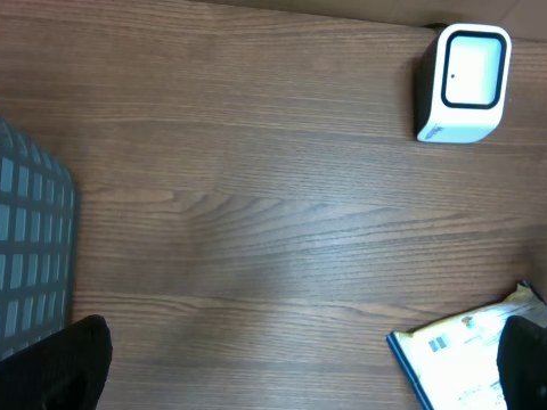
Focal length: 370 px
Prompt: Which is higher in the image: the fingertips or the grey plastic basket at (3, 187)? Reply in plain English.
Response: The grey plastic basket at (3, 187) is higher in the image.

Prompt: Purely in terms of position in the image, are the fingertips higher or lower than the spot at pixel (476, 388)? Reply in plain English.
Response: In the image, the fingertips appear higher than the spot at pixel (476, 388).

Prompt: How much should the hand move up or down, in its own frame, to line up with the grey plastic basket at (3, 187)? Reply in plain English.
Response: The up/down move of the end effector in its own frame that lines it up with the grey plastic basket at (3, 187) is 3.4 cm down.

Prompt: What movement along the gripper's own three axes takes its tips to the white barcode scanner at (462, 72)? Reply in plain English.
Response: Your fingertips get to the white barcode scanner at (462, 72) if you move the hand 18.5 cm right, 2.5 cm up and 37.2 cm forward.

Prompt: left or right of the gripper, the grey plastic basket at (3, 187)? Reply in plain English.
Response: With the gripper as reference, the grey plastic basket at (3, 187) sits to the left.

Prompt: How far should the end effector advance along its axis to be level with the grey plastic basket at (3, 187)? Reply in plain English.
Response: The axial distance from the jaws to the grey plastic basket at (3, 187) is 17.6 cm.

